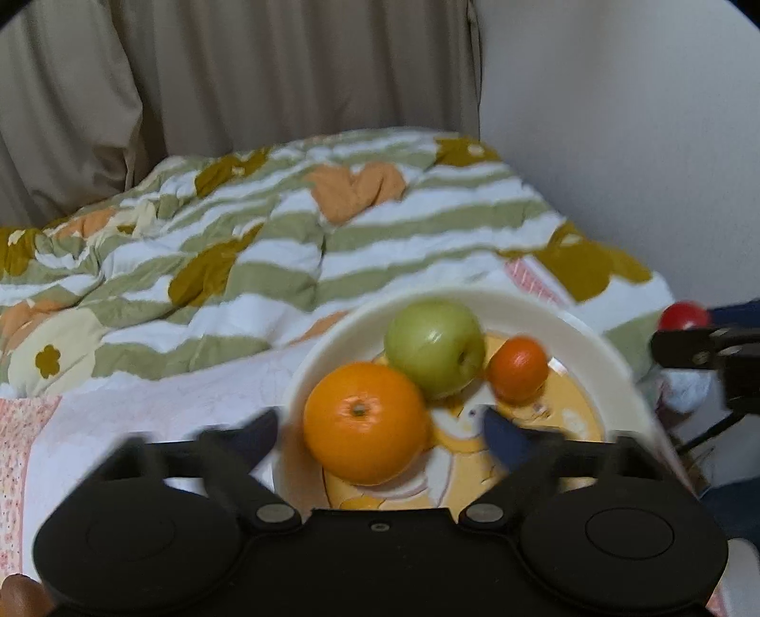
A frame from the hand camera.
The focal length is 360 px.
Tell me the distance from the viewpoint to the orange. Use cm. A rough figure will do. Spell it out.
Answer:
Fifteen centimetres
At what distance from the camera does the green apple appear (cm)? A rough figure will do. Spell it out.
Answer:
Seventeen centimetres
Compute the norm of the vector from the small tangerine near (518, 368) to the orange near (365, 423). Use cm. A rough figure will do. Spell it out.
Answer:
Nine centimetres
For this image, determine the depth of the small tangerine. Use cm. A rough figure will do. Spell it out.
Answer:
Eighteen centimetres
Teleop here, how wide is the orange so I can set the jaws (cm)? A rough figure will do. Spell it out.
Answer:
Six centimetres
